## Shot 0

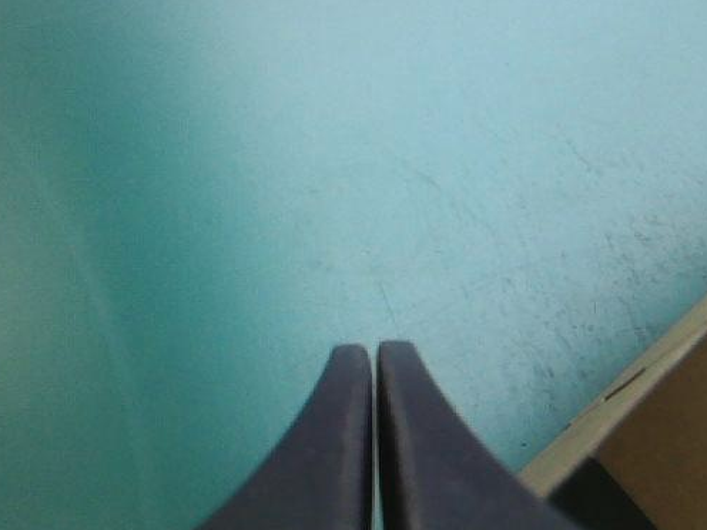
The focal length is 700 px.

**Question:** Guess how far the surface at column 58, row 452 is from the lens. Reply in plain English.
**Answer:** Seen from the camera, the surface at column 58, row 452 lies at a depth of 39.4 cm.

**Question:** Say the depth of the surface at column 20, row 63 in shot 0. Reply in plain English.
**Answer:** The camera is separated from the surface at column 20, row 63 in shot 0 by 48.8 cm.

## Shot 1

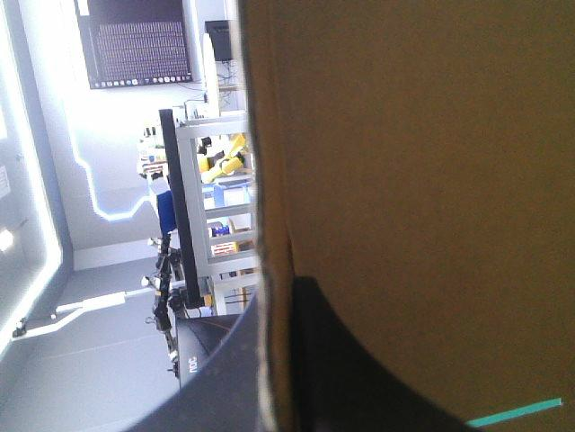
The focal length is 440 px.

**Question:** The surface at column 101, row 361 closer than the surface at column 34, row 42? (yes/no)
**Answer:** yes

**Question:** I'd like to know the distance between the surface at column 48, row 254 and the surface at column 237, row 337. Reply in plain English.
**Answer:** The estimated distance from the surface at column 237, row 337 to the surface at column 48, row 254 is 546.1 cm.

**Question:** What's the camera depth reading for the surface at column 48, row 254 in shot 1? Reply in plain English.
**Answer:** The surface at column 48, row 254 in shot 1 has a depth from the camera of 487.8 cm.

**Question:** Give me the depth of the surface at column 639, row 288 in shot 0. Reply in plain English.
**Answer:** The surface at column 639, row 288 in shot 0 has a depth from the camera of 43.3 cm.

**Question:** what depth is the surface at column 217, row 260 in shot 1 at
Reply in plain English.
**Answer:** The camera's distance to the surface at column 217, row 260 in shot 1 comes out to 190.8 cm.

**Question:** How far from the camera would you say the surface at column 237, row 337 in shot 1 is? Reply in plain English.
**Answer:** Measured from the camera, the surface at column 237, row 337 in shot 1 is 8.6 cm away.

